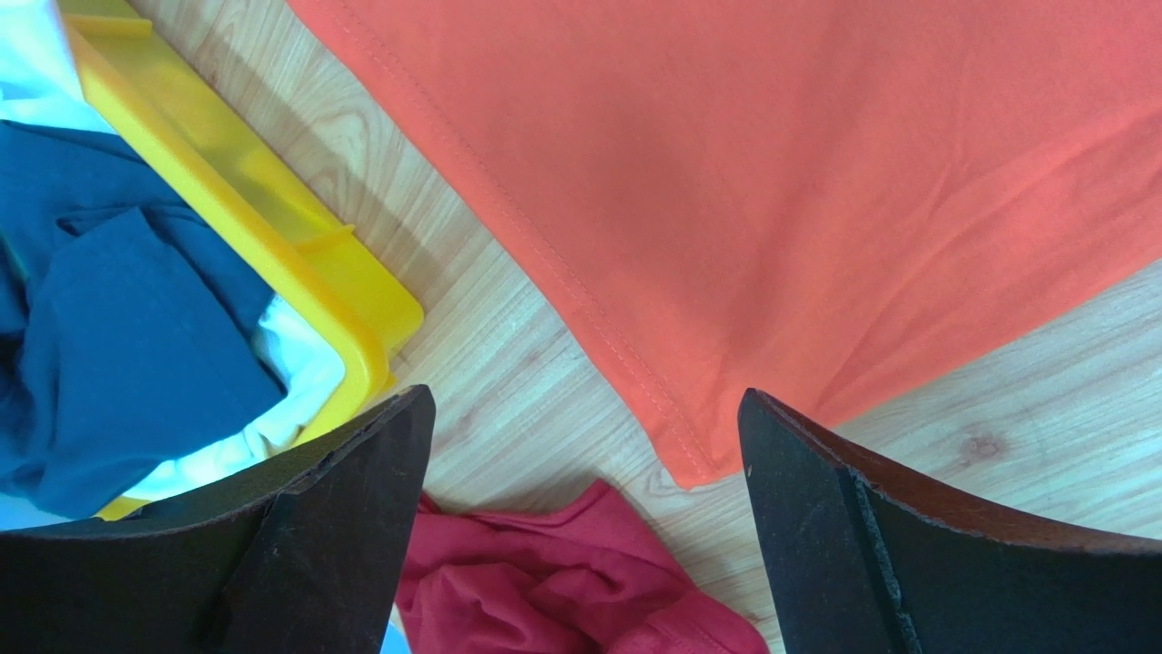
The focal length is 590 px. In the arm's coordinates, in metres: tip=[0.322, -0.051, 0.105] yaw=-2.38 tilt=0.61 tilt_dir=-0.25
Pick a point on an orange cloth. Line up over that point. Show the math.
Orange cloth: pixel (804, 192)
Going straight down, the gripper lands at: (674, 299)
Error right in the picture: about 0.044 m
Error up in the picture: about 0.044 m
Picture right, in the arm's axes = (cos(yaw), sin(yaw)) = (cos(-2.38), sin(-2.38)) = (-0.724, -0.690)
Picture up, in the arm's axes = (-sin(yaw), cos(yaw)) = (0.690, -0.724)
Move = error right * picture right + error up * picture up = 0.044 * (-0.724, -0.690) + 0.044 * (0.690, -0.724) = (-0.001, -0.062) m
Target = tip + move = (0.322, -0.051) + (-0.001, -0.062) = (0.321, -0.113) m
Length of the move = sqrt((-0.001)^2 + (-0.062)^2) = 0.062 m
Lined up before the move (within 0.02 m)? 0.062 >= 0.02, so no
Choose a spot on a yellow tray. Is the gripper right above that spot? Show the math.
Yellow tray: pixel (147, 92)
Going straight down, the gripper lands at: (674, 299)
Error right in the picture: about -0.210 m
Error up in the picture: about 0.077 m
Picture right, in the arm's axes = (cos(yaw), sin(yaw)) = (cos(-2.38), sin(-2.38)) = (-0.724, -0.690)
Picture up, in the arm's axes = (-sin(yaw), cos(yaw)) = (0.690, -0.724)
Move = error right * picture right + error up * picture up = -0.210 * (-0.724, -0.690) + 0.077 * (0.690, -0.724) = (0.205, 0.089) m
Target = tip + move = (0.322, -0.051) + (0.205, 0.089) = (0.527, 0.038) m
Length of the move = sqrt(0.205^2 + 0.089^2) = 0.223 m
Lined up (within 0.02 m)? 0.223 >= 0.02, so no
